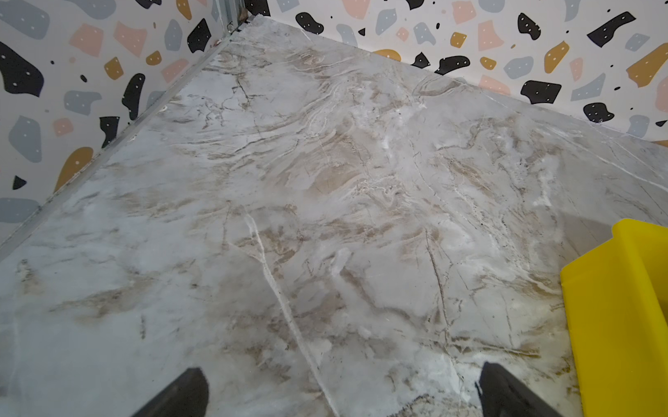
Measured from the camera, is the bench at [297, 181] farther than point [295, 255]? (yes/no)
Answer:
yes
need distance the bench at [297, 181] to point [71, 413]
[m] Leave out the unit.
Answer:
0.230
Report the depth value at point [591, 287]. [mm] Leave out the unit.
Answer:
222
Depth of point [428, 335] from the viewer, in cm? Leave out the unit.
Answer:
22.2
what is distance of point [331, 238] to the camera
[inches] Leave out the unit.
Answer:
10.4
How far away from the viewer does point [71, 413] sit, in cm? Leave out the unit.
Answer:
17.4
